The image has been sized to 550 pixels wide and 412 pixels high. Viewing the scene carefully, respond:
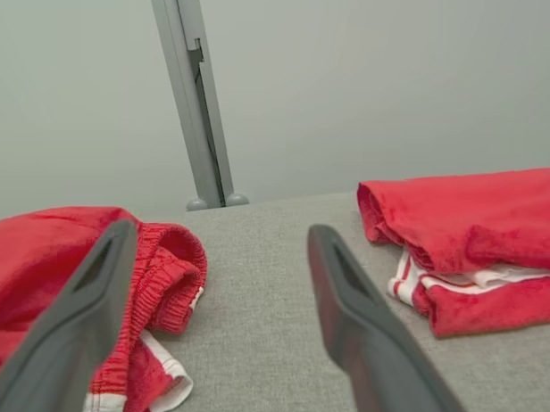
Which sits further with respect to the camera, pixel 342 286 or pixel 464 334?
pixel 464 334

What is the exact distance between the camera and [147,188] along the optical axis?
738 millimetres

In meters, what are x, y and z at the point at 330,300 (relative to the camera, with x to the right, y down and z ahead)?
(0.011, 0.018, 0.087)

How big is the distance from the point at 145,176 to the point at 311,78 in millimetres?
314

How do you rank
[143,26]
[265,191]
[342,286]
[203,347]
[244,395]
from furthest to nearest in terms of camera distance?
[265,191] → [143,26] → [203,347] → [244,395] → [342,286]

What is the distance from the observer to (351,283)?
0.295ft

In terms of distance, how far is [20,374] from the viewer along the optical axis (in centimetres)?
6.2

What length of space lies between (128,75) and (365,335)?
2.166 feet

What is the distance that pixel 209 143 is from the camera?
0.717 metres

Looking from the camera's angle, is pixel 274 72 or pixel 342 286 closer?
pixel 342 286

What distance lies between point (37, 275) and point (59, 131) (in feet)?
1.804

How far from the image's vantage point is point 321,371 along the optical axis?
23.6cm

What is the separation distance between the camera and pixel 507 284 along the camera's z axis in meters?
0.268

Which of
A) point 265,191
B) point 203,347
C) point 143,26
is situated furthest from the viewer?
point 265,191

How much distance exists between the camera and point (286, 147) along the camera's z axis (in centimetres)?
70.9

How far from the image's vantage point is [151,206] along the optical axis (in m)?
0.750

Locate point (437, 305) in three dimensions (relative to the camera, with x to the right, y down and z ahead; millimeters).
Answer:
(88, 55, 250)

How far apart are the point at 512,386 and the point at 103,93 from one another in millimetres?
642

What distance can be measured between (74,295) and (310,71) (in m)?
0.621

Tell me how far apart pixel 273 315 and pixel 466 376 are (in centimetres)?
11.1

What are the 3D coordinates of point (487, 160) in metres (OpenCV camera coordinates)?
(0.330, -0.073, 0.723)

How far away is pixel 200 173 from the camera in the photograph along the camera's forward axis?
2.397 ft
